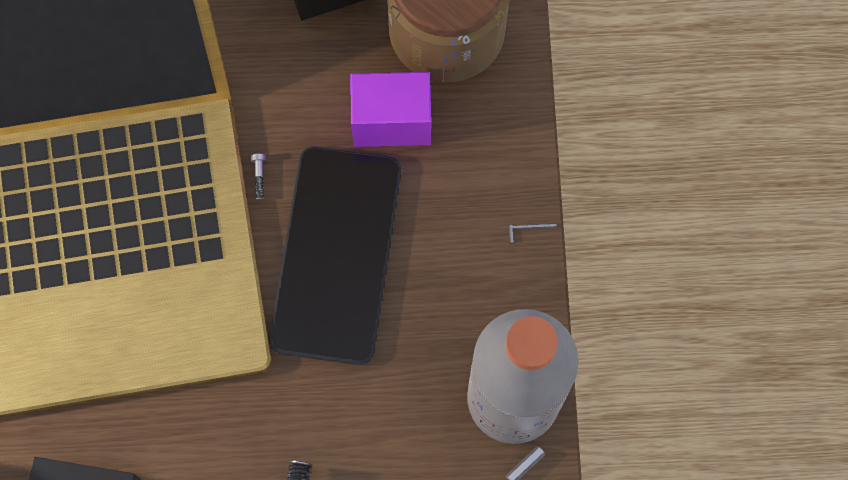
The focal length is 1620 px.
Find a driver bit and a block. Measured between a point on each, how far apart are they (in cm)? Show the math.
Driver bit: pixel (526, 464), depth ~ 111.8 cm
Block: pixel (391, 109), depth ~ 113.8 cm
Gap across the image ~ 26.4 cm
Depth gap = 113.8 - 111.8 = 2.0 cm
Distance = sqrt(gap across the image**2 + depth gap**2) = sqrt(26.4**2 + 2.0**2) = 26.5 cm
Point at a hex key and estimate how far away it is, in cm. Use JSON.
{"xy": [527, 227], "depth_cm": 116.7}
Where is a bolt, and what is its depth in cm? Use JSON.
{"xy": [259, 163], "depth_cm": 117.4}
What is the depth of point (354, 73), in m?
1.201
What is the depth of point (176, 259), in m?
1.150
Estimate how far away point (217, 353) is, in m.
1.133
